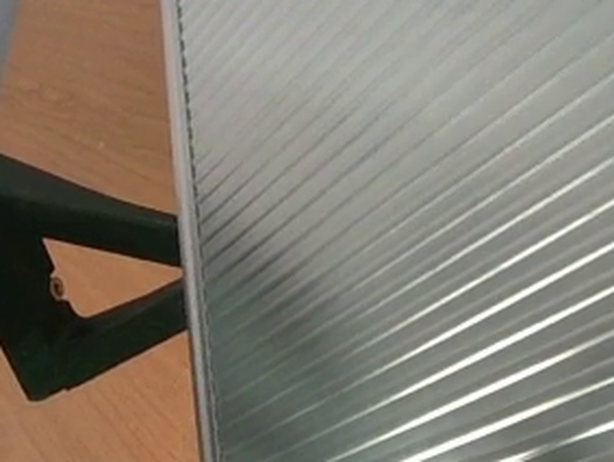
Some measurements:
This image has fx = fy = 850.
Please tell me the depth of the spot at (554, 107) as seen from the camera. Tell me briefly. -> It's about 10.7 centimetres away.
How far off is the spot at (196, 7) from whoever took this picture? Tell me briefly. -> I'd say 20.4 centimetres.
Checking: how far is the spot at (474, 90) from my camera right now? Tell me briefly. -> 12.0 centimetres or so.
How far from the camera would you say the spot at (330, 24) is? Tell me briefly. -> 15.5 centimetres from the camera.
What is the Euclidean distance between the spot at (610, 165) and the spot at (122, 460)? Tell me briefly. -> Best guess: 29.5 centimetres.
